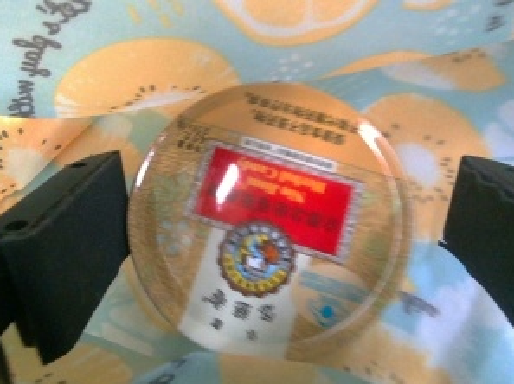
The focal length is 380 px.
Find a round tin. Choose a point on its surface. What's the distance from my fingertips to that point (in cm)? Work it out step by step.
Where the fingertips would meet: pixel (279, 191), depth ≈ 10.8 cm
Round tin: pixel (269, 213), depth ≈ 9.1 cm
Ahead = object depth − fingertip depth = 9.1 − 10.8 = -1.7 cm
Right of the fingertips ≈ -0.3 cm
Down from the fingertips ≈ 0.6 cm
Straight-line distance = √(ahead² + right² + down²) = √((-1.7)² + (-0.3)² + 0.6²) = 1.8 cm
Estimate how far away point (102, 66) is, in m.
0.117
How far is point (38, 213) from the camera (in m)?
0.067
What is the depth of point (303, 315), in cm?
8.8
